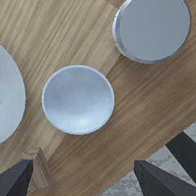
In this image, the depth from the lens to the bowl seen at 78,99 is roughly 265 millimeters.
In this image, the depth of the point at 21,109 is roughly 248 millimeters.
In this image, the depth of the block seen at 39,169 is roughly 265 millimeters.
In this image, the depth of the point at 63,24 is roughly 238 millimeters.
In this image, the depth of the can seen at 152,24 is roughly 215 millimeters.
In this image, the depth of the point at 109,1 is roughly 237 millimeters.
